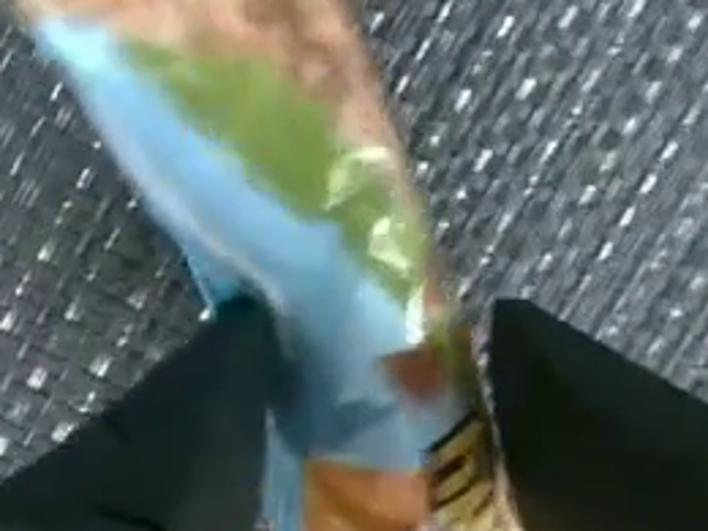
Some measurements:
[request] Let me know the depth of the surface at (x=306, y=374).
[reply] 9.6 cm
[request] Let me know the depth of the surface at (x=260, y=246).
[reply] 9.2 cm
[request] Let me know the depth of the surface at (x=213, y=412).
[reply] 7.5 cm
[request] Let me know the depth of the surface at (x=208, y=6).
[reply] 8.4 cm
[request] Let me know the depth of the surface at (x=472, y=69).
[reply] 11.1 cm
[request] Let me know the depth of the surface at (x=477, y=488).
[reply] 10.0 cm
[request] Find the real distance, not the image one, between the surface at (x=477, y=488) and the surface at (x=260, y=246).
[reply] 3.6 cm
